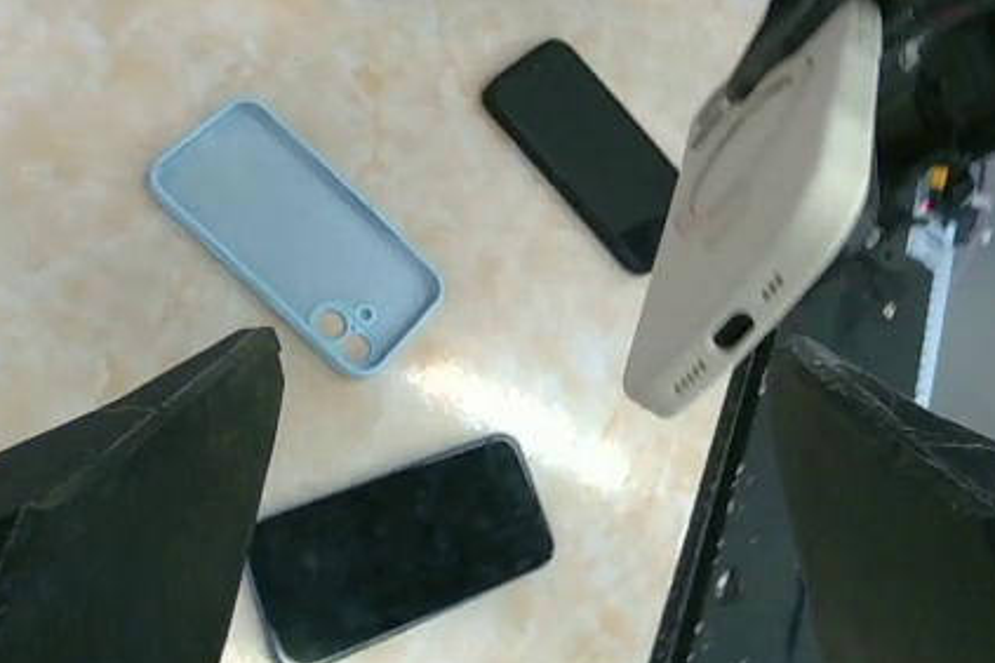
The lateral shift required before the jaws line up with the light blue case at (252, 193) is 13.7 centimetres left.
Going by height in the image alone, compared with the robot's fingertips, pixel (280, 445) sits lower.
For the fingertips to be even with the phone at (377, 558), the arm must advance 8.3 centimetres.
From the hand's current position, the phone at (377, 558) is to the left.
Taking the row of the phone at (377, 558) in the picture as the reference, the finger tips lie above it.
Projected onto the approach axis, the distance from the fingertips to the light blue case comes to 24.1 centimetres.
